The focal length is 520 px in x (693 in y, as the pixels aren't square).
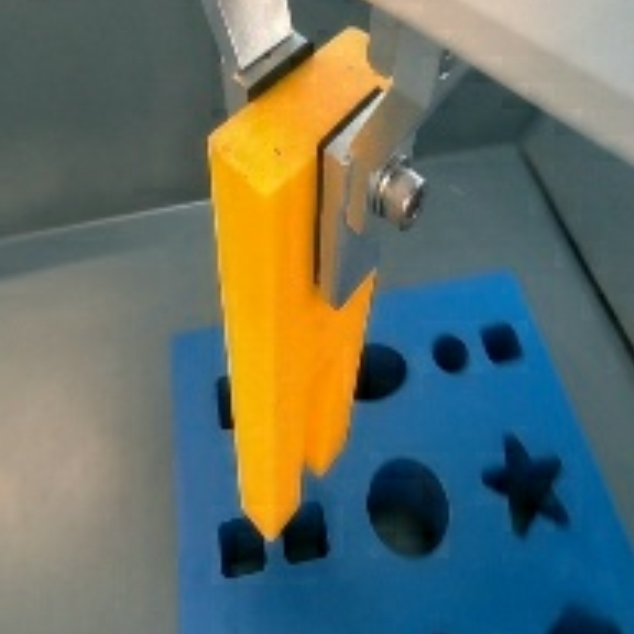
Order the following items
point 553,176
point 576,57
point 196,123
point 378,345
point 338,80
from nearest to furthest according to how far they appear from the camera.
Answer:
point 576,57
point 338,80
point 378,345
point 196,123
point 553,176

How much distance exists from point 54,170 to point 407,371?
310 mm

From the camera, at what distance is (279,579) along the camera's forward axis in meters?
0.252

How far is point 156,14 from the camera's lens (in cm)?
38.1

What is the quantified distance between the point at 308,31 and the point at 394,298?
18.6cm

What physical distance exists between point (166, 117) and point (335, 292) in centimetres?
32.7

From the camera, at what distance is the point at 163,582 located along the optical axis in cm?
29.6

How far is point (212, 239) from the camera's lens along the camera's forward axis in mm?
432

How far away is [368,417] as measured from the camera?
297 mm

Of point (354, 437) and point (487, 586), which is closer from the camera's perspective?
point (487, 586)

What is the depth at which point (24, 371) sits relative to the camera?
36.3cm

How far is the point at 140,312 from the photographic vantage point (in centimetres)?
39.3

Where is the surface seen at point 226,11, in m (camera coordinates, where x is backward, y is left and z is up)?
(-0.116, 0.020, 0.051)

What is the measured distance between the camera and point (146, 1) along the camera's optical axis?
1.231 feet

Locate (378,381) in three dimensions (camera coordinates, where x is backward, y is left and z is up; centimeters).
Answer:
(-34.1, -4.0, -3.2)

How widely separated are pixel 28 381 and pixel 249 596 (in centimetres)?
22.0

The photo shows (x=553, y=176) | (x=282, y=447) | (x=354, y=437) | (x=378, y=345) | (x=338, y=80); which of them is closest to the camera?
(x=338, y=80)

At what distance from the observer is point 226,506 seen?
0.269 metres

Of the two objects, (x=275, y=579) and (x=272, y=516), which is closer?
(x=272, y=516)

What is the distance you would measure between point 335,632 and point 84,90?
13.48 inches

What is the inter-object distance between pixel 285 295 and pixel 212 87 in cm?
31.8

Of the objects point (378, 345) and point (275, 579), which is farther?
point (378, 345)

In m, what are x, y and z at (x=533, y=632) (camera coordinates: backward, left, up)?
(-0.244, -0.102, -0.112)
